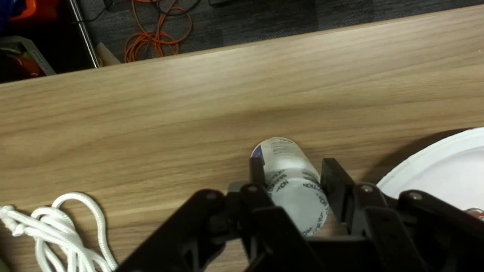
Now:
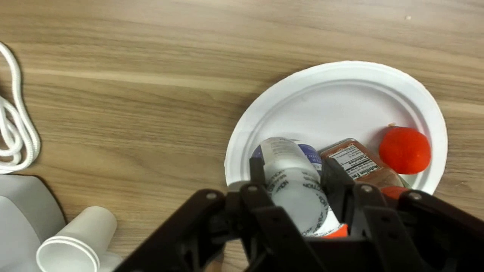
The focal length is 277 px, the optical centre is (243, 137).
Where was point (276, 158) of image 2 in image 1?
moved
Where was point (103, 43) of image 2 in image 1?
[188, 169]
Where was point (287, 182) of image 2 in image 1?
moved
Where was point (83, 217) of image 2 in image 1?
out of view
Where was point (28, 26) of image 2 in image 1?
[109, 171]
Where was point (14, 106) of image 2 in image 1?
[100, 254]
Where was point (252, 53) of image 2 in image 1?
[349, 142]
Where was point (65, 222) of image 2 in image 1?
out of view
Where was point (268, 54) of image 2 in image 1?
[366, 139]
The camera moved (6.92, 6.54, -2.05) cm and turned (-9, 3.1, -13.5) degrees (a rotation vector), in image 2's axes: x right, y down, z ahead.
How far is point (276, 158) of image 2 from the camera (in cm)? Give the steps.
Match in image 1: it moved, so can't triangulate
Depth: about 18.1 cm
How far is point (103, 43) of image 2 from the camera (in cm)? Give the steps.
Match in image 1: (188, 169)
Lens distortion: small
Without the rotation = (188, 169) rotated by (9, -3.1, 13.5) degrees = (172, 110)
Disparity in x = 172 - 103 = 69 px
Pixels from centre = 172 - 243 = -71 px
Depth = (focal length * move right - pixels from centre * move ahead) / disparity = (277 * 6.92 - (-71) * (-2.05)) / 69 = (1916.84 - 145.55) / 69 = 1771.29 / 69 = 25.7 cm
